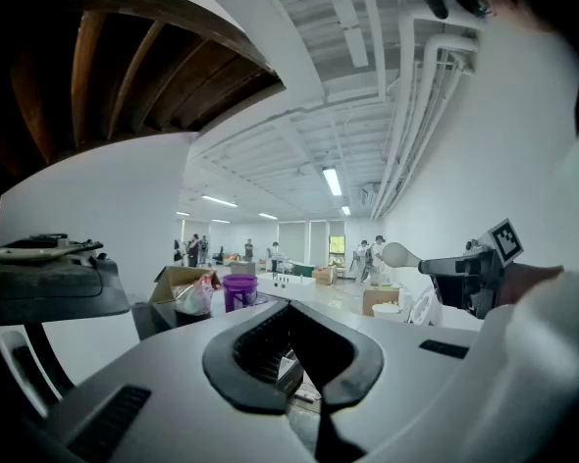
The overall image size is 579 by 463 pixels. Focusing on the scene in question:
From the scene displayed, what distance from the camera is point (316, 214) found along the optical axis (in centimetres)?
500.5

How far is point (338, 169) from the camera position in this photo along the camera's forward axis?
2434mm

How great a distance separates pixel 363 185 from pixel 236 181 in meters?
2.878

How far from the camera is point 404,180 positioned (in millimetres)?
2055

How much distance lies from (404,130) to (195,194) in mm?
4562

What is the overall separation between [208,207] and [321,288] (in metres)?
4.404

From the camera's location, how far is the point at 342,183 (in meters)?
3.042

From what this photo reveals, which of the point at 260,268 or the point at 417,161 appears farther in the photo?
the point at 260,268

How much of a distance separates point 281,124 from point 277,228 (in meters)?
3.942

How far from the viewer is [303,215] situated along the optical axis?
5001 millimetres

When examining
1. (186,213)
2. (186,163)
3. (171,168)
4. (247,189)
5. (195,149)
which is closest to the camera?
(171,168)

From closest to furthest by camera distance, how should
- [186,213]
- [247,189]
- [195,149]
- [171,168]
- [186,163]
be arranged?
[171,168], [195,149], [186,163], [247,189], [186,213]

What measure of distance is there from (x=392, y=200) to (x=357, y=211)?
1.573 meters

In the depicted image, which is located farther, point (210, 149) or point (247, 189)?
point (247, 189)

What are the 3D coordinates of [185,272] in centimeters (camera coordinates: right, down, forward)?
(-92.1, 36.9, 114.3)

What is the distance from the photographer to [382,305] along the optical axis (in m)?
2.203

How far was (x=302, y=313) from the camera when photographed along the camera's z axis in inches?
3.60

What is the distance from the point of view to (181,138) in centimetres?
133.6

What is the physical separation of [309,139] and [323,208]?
11.249ft

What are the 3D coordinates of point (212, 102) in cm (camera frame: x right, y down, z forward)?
(-69.3, -116.7, 98.5)

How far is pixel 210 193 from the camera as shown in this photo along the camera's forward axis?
3813 mm

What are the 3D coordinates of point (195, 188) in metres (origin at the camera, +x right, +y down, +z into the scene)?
(-2.477, -1.125, 3.448)

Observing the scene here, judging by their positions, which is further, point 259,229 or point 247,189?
point 259,229
